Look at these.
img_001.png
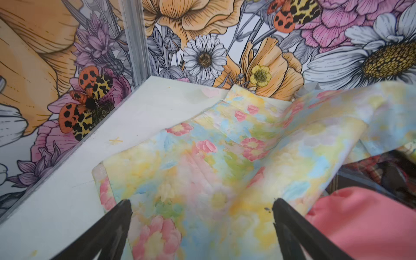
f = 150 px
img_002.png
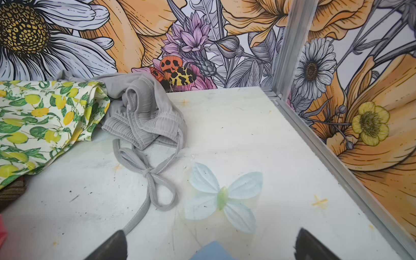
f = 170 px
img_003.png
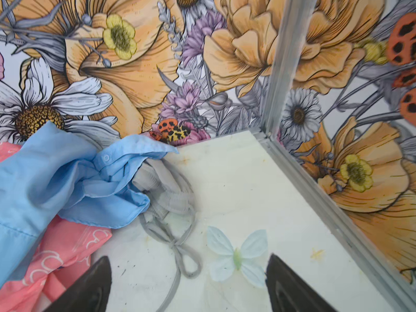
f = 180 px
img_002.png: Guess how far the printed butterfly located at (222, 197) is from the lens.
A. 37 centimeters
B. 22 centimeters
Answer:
B
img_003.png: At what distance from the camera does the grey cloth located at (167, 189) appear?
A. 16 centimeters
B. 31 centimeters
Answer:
B
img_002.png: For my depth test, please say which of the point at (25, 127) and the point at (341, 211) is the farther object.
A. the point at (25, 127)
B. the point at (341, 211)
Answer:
A
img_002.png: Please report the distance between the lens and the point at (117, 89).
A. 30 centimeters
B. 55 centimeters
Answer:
A
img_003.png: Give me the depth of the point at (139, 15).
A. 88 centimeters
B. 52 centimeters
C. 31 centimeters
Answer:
C
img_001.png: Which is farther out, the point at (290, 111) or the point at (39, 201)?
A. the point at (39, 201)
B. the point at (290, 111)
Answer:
B
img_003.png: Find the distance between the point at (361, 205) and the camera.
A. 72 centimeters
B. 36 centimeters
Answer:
B
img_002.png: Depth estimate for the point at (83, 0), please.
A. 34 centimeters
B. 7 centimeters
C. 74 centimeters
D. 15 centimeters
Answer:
A
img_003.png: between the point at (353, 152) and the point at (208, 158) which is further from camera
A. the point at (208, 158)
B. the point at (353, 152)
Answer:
A
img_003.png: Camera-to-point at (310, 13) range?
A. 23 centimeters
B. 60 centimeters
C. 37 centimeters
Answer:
C
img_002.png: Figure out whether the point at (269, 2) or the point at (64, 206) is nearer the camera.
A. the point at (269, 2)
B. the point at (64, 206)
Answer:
B
